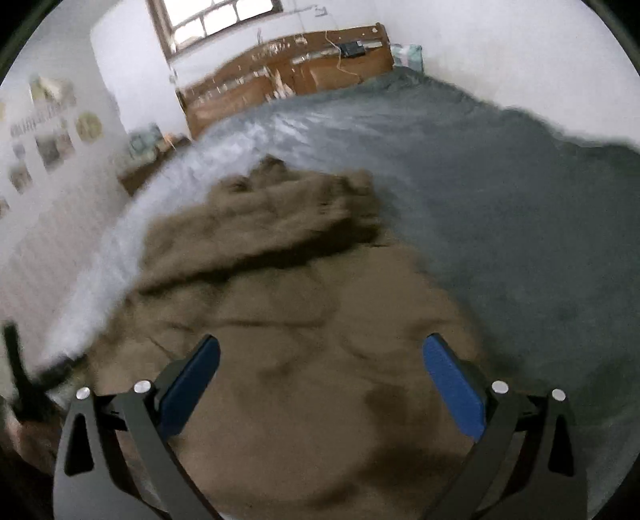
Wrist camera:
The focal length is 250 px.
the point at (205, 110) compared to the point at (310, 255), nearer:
point at (310, 255)
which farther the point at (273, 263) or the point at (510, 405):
point at (273, 263)
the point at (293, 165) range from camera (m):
0.652
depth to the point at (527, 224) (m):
0.271
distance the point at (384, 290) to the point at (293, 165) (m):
0.533
